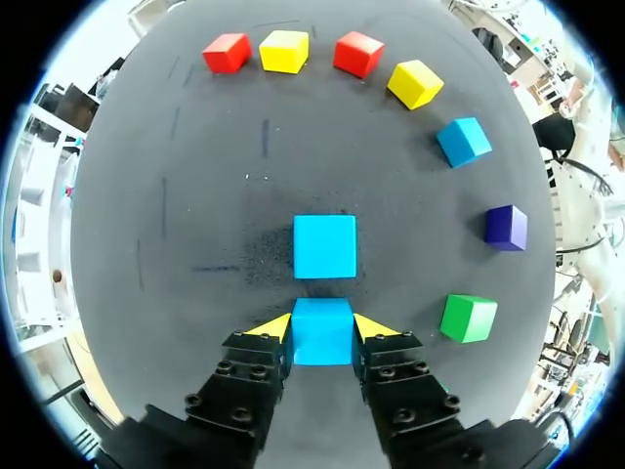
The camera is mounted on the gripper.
> Is it the case that the blue cube at (322, 335) is closer to the camera than the spot at (243, 210)? True or false?
true
> Depth reading at the spot at (388, 188)? Give it in cm. Number only.
13.1
> Could you check if the spot at (310, 397) is closer to the camera than 9.7 centimetres? True or false?
false
> What's the camera depth reading for the spot at (356, 359)? Give it in cm. Number only.
8.1
> I want to know how far the spot at (356, 359) is from the blue cube at (322, 335). Give it in cm. Number only.
2.1
> Give the depth of the spot at (372, 238) relative to the camera. Give it in cm. Number only.
12.9
> What is the depth value of the spot at (469, 257)? Give it in cm. Number only.
13.4
